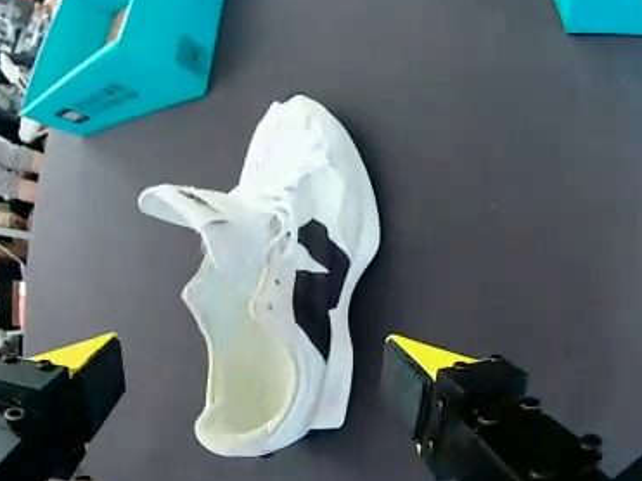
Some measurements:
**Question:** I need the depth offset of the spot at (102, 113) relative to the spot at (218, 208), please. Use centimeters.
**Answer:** 27.2

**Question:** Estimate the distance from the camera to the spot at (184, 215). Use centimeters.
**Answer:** 17.7

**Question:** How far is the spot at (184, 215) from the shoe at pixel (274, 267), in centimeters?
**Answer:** 6.8

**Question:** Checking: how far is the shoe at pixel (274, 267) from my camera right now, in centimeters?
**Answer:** 22.3

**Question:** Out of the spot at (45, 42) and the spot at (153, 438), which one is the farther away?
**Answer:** spot at (45, 42)

